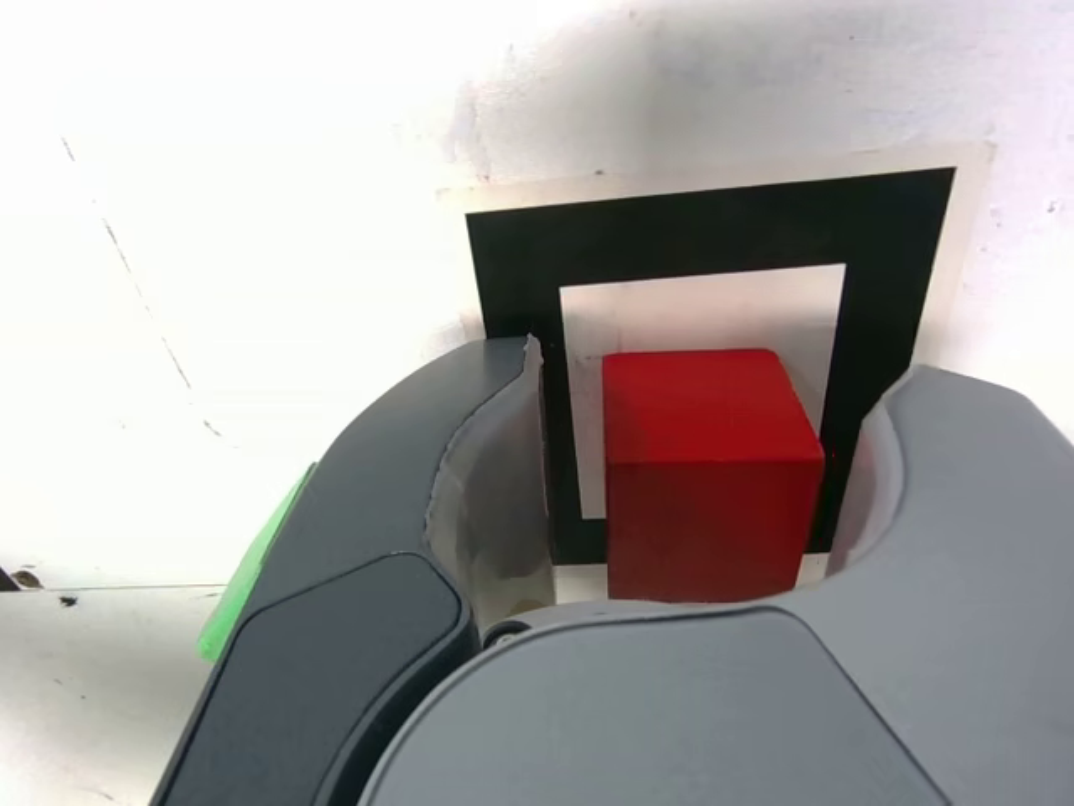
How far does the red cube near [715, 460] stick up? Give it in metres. Approx. 0.041 m
